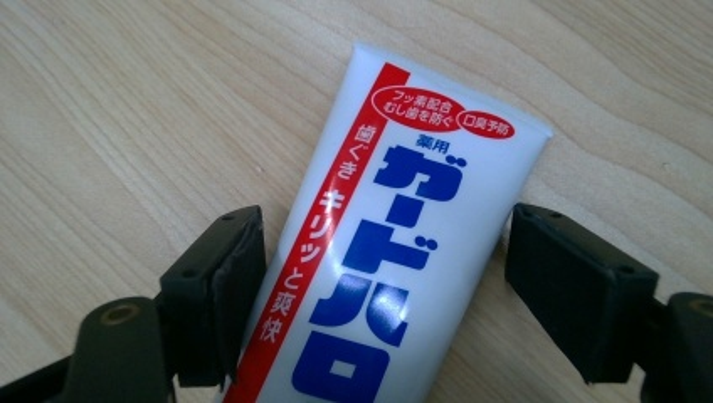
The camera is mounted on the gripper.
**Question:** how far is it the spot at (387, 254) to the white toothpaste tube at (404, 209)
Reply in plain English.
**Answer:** The Euclidean distance from the spot at (387, 254) to the white toothpaste tube at (404, 209) measures 1.2 centimetres.

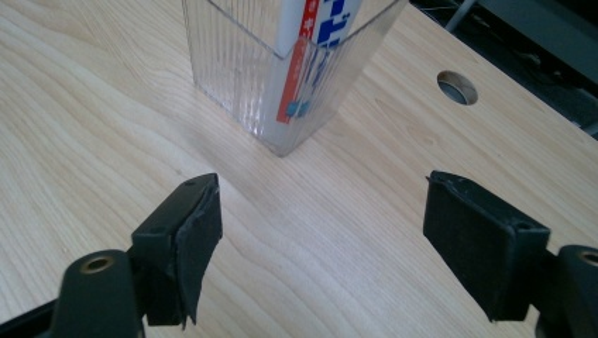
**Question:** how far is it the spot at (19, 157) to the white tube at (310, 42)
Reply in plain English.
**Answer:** The Euclidean distance from the spot at (19, 157) to the white tube at (310, 42) measures 18.8 centimetres.

